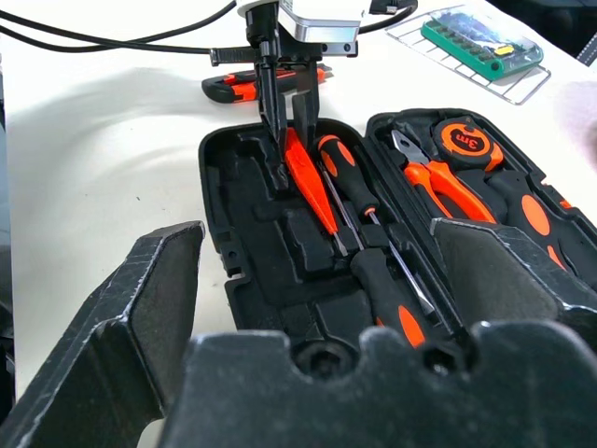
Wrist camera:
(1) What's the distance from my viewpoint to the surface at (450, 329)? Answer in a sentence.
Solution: Seen from the camera, the surface at (450, 329) lies at a depth of 0.219 m.
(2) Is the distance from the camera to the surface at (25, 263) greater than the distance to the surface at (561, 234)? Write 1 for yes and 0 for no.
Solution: 0
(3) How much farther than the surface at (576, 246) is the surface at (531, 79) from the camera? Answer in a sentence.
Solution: From the camera, the surface at (531, 79) is more distant than the surface at (576, 246) by 0.210 m.
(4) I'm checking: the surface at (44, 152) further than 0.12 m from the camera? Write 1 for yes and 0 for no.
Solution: 1
